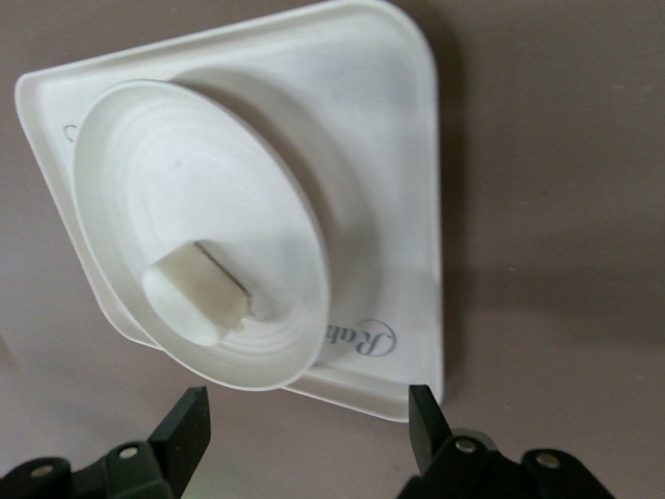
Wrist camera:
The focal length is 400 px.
### What's the z-distance of the bun near (x=198, y=293) from the camera in centimetres? Roughly is fine. Number only.
24

### farther from camera: the tray near (x=384, y=125) or the plate near (x=166, y=166)?
plate

### how far is the bun near (x=198, y=293) from pixel (x=136, y=252) in real life
Measure in centimetres. Roughly is fine. Number only.
9

### Depth of pixel (x=550, y=372) from the viewer in centimetres? Roughly is fine. Number only.
19

